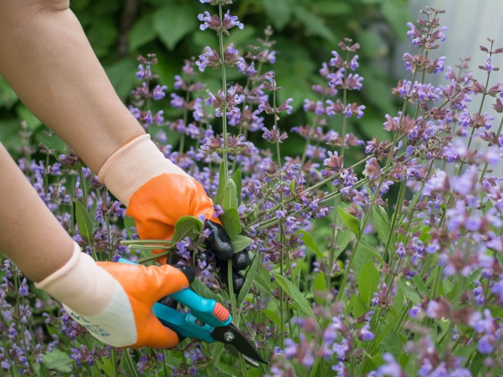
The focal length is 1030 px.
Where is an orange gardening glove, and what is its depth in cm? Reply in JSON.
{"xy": [165, 198], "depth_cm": 111.7}
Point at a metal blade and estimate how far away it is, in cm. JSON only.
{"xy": [238, 343], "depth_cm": 104.9}
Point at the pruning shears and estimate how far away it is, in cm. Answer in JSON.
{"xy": [204, 322], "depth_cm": 104.2}
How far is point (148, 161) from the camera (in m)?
1.132
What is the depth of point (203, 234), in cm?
102.6
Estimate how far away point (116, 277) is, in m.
1.014
